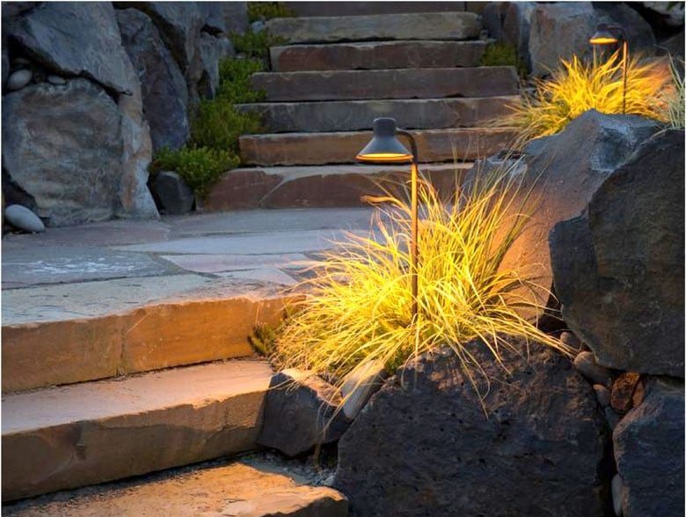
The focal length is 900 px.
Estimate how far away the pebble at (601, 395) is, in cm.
276.8
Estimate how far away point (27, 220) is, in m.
4.988
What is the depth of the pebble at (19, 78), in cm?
510.5
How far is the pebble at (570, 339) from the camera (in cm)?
283.0
